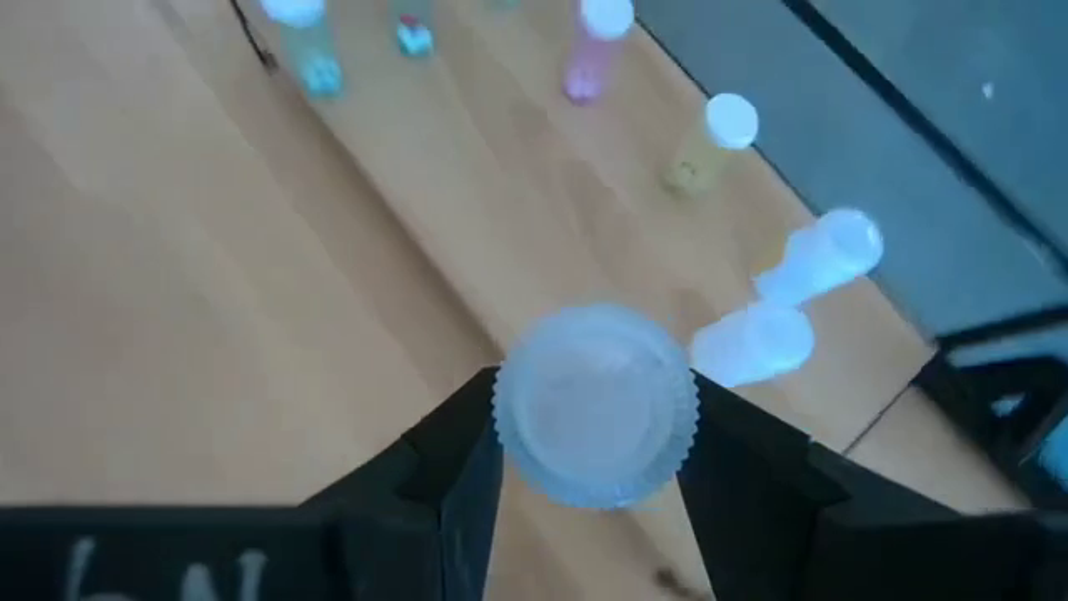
Which side should I shove the white ribbed cap at (731, 122) from, left or right, so it slides out of the frame across the more distant side edge? Right.
Which image half, right or left, should the arm drop a lid in so it shares a side with the white ribbed cap at (731, 122)? Right.
